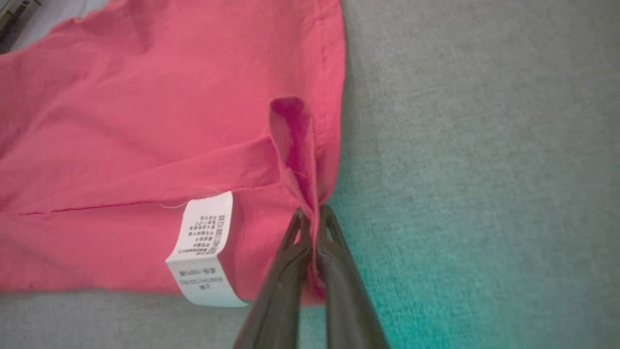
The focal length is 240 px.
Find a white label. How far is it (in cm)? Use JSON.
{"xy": [192, 261], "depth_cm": 9.9}
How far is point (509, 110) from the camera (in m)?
0.111
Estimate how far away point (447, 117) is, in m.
0.117
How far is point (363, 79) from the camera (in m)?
0.135
